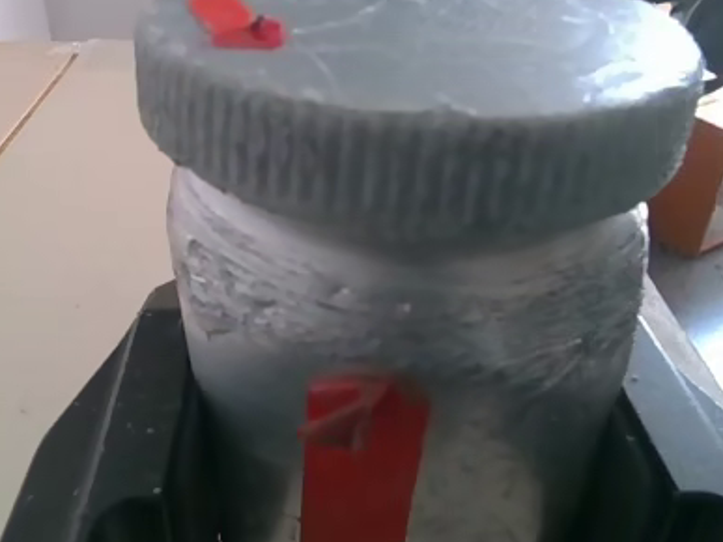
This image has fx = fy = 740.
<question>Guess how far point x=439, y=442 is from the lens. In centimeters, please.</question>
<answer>6.2 centimeters or so.</answer>
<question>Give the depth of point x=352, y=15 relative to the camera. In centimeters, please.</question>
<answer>Around 6.3 centimeters.</answer>
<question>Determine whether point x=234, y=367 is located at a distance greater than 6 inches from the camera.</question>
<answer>no</answer>
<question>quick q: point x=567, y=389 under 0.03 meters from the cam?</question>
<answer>no</answer>
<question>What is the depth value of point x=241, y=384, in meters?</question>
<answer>0.063 meters from the camera.</answer>
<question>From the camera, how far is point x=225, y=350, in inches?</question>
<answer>About 2.5 inches.</answer>
